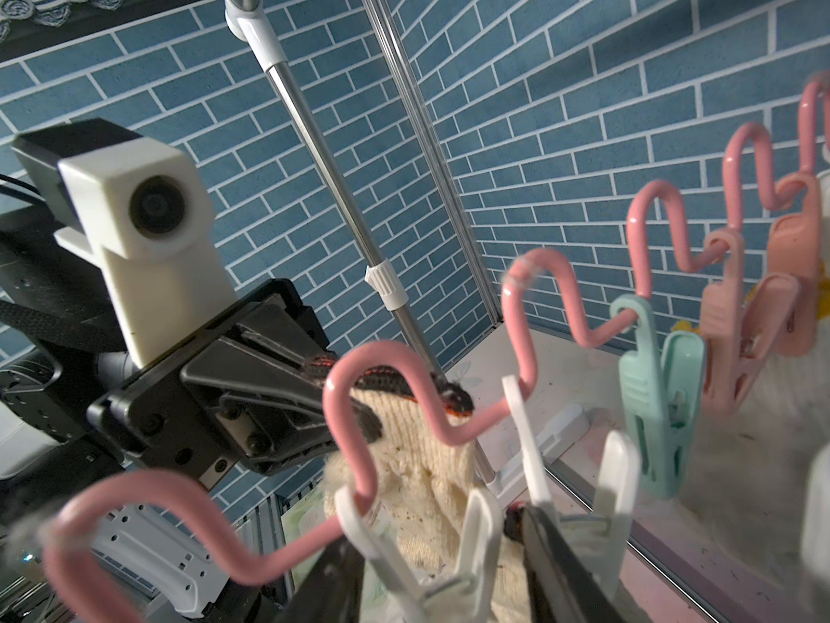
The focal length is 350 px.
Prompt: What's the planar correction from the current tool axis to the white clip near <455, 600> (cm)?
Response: Right: 0.5 cm, down: 1.4 cm

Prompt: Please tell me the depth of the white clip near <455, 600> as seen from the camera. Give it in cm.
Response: 9.1 cm

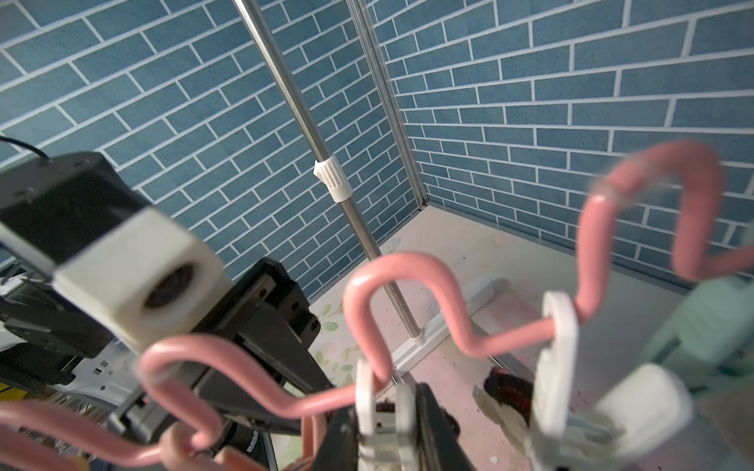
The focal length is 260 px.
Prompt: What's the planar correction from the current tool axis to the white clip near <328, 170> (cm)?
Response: Left: 6.7 cm, up: 1.8 cm

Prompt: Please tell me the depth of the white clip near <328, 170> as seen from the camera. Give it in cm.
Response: 32.4 cm

